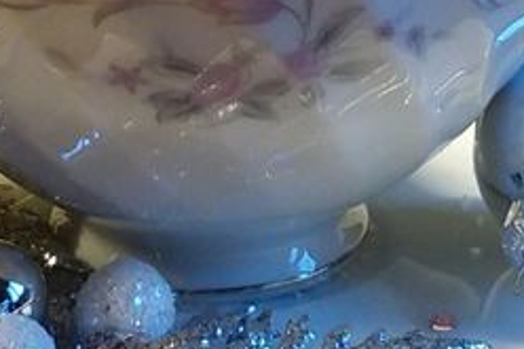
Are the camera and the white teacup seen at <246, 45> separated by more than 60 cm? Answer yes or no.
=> no
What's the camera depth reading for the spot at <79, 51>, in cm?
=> 33.1 cm
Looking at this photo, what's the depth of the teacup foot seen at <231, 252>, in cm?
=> 36.2 cm
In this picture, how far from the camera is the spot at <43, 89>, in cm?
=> 33.7 cm
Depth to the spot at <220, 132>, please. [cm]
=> 33.7 cm
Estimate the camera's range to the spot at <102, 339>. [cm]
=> 34.0 cm
